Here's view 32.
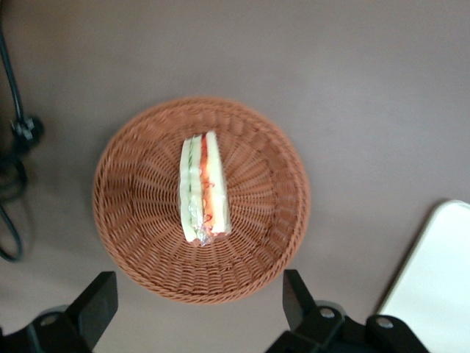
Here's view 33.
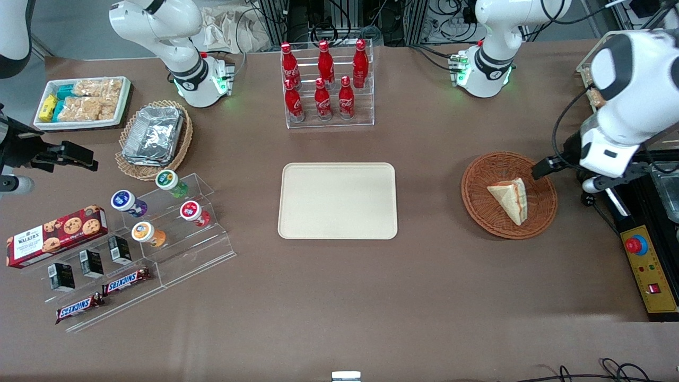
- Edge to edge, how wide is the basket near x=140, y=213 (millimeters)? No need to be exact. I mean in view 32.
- about 292 millimetres
